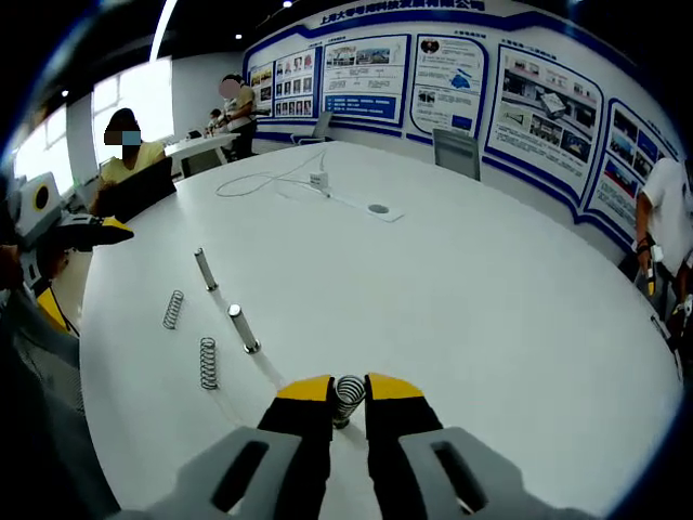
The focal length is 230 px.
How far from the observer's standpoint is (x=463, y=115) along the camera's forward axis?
4.745 ft

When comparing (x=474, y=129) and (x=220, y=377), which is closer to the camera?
(x=220, y=377)

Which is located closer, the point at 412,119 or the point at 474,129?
the point at 474,129

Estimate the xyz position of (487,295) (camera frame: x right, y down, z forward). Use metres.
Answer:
(0.188, 0.037, 0.271)

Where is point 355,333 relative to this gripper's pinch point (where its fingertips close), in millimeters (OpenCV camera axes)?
(1, 3, 97)

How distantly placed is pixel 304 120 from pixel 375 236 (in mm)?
3171

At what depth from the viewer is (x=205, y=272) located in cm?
23.2

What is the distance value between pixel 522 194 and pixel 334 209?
1.860m

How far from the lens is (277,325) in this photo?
0.728 feet

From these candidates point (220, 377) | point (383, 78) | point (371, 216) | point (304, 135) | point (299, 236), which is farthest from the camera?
point (304, 135)

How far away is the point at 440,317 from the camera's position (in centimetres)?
24.0

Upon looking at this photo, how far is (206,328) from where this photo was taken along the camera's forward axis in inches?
8.11

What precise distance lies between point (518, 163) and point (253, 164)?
1.892m

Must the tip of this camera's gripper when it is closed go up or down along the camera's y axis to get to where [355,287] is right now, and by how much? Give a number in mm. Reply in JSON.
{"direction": "up", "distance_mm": 39}

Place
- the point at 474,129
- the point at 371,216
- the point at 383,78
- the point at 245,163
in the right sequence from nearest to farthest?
the point at 371,216 → the point at 245,163 → the point at 474,129 → the point at 383,78

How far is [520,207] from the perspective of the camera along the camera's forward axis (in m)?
0.600

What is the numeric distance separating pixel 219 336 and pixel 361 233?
0.853 feet

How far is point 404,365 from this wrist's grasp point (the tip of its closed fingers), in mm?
89

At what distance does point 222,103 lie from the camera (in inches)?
124.41

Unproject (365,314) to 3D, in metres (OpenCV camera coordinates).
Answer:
(0.016, 0.050, 0.241)

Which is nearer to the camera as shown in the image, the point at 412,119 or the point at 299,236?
the point at 299,236

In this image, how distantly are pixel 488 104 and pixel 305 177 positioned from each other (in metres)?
1.783

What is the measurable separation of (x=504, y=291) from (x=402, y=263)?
0.529ft

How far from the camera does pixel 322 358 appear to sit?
7.79 inches

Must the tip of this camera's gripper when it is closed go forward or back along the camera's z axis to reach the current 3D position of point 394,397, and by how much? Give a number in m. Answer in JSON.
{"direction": "back", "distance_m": 0.047}

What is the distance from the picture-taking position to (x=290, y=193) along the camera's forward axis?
49.1cm

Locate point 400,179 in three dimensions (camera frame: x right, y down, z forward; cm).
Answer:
(14.5, -25.9, 61.9)
